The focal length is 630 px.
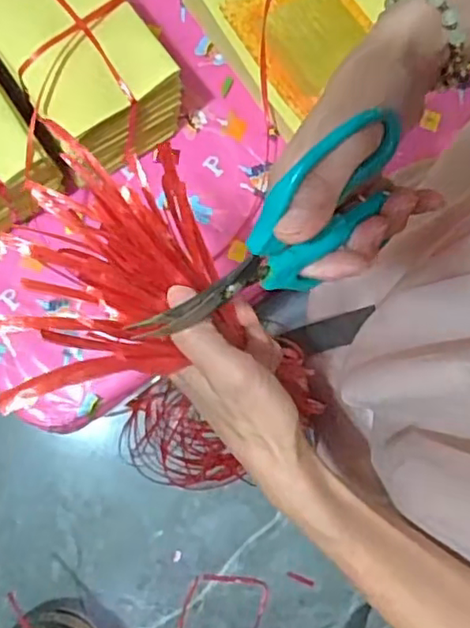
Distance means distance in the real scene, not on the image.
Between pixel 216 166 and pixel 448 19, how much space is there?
36.0 centimetres

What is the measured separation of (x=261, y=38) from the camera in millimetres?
592

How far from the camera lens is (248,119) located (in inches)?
25.42

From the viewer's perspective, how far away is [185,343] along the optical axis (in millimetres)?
304

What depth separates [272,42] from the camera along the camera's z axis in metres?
0.593

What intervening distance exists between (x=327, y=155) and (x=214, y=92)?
0.412 metres

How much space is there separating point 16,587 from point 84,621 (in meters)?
0.148

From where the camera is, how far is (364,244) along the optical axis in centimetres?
31.4

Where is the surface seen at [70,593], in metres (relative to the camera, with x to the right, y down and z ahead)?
(-0.324, 0.535, 1.260)

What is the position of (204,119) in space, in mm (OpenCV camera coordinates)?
(-33, -205, 639)

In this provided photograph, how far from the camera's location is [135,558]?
4.230 ft

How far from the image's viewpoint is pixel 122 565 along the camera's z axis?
1282 millimetres

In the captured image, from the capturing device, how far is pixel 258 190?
0.636 m

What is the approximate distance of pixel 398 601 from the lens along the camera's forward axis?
327 millimetres

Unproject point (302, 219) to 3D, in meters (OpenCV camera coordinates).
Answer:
(0.028, -0.041, 0.263)
